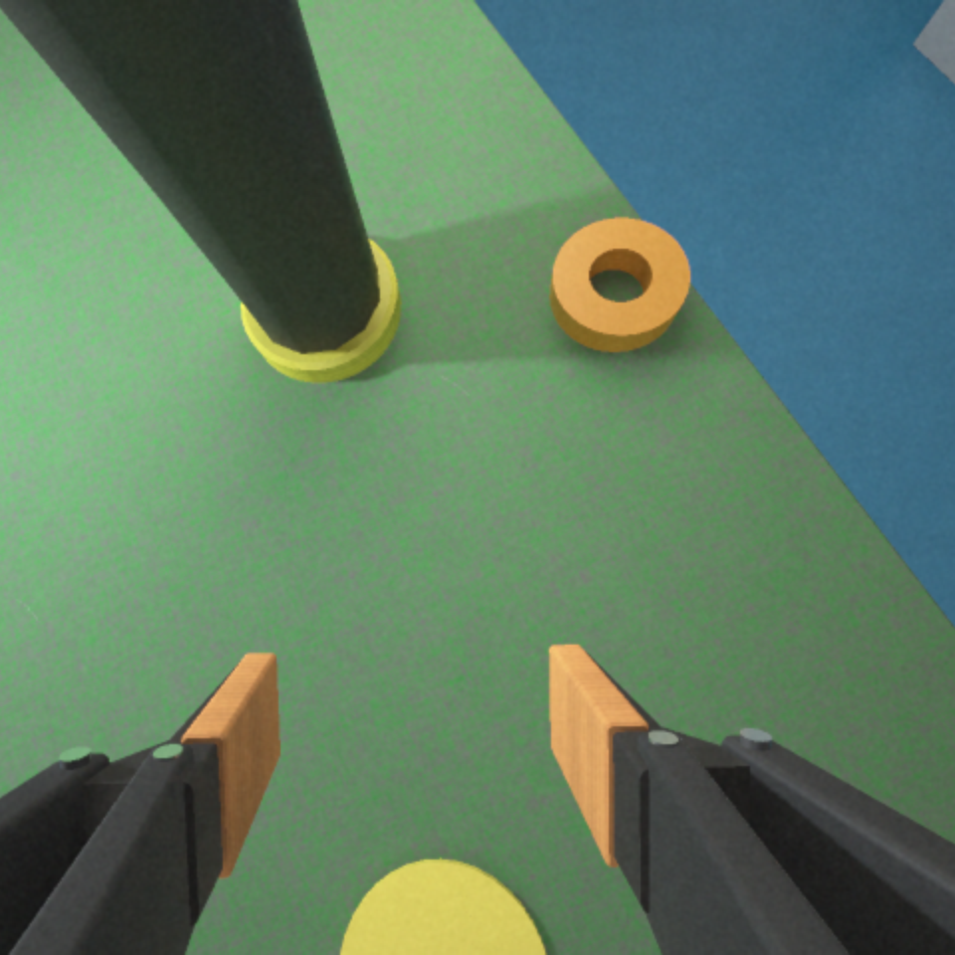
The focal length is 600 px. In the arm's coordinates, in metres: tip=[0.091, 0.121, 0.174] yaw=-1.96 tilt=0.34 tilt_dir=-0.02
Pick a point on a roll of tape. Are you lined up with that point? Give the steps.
Roll of tape: pixel (625, 255)
Where the gripper would land: (452, 668)
Offset right in the picture ~ 0.104 m
Offset up in the picture ~ 0.210 m
Picture right, in the arm's axes = (cos(yaw), sin(yaw)) = (cos(-1.96), sin(-1.96)) = (-0.379, -0.925)
Picture up, in the arm's axes = (-sin(yaw), cos(yaw)) = (0.925, -0.379)
Move = offset right * picture right + offset up * picture up = 0.104 * (-0.379, -0.925) + 0.210 * (0.925, -0.379) = (0.155, -0.176) m
Target = tip + move = (0.091, 0.121) + (0.155, -0.176) = (0.246, -0.055) m
Distance to move = sqrt(0.155**2 + (-0.176)**2) = 0.235 m
Lined up (within 0.02 m)? 0.235 >= 0.02, so no
